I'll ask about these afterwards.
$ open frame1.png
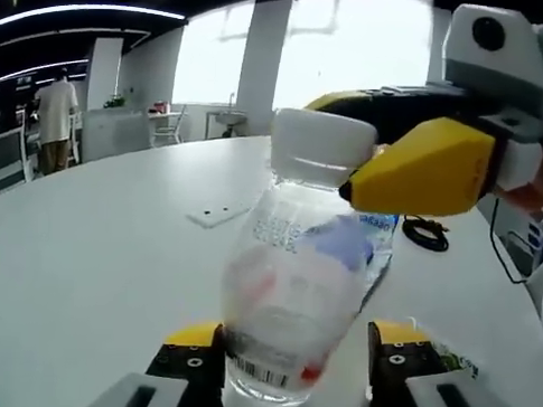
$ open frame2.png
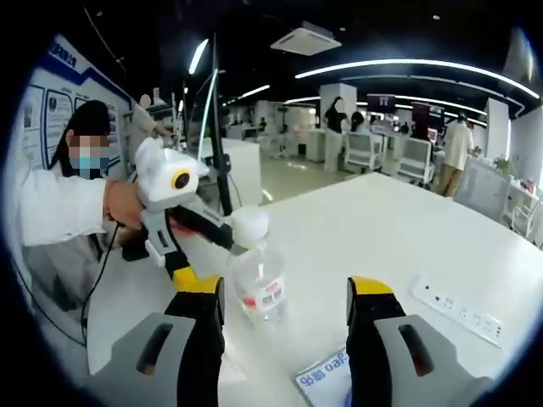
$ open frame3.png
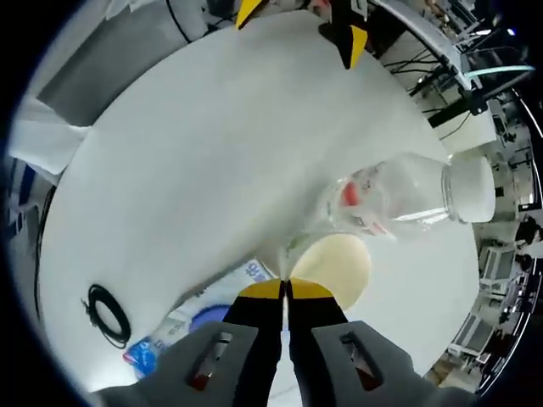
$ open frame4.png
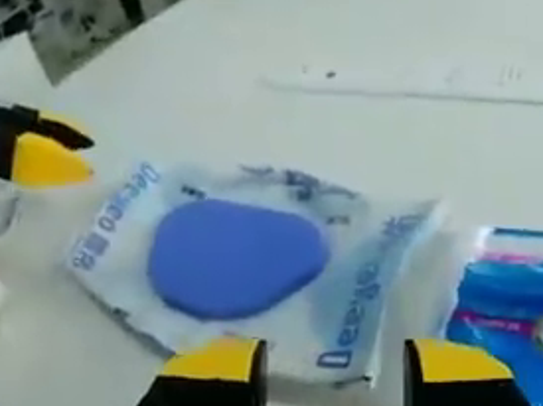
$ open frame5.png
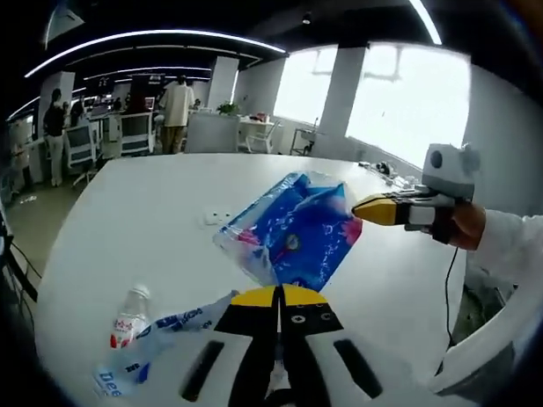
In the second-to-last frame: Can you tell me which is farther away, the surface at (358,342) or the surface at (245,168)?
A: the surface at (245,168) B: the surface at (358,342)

A

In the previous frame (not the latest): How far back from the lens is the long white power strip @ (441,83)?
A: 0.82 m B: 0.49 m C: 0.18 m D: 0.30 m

D

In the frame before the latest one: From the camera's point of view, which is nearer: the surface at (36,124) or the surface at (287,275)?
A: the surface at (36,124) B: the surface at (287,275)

B

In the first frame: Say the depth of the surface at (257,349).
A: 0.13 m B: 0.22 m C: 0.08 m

C

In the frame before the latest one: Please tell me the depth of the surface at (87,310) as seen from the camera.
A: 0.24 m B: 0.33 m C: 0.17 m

A

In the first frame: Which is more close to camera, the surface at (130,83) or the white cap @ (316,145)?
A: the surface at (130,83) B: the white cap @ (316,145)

B

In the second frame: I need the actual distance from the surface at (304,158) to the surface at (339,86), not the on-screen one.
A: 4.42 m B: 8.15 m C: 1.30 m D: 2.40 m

D

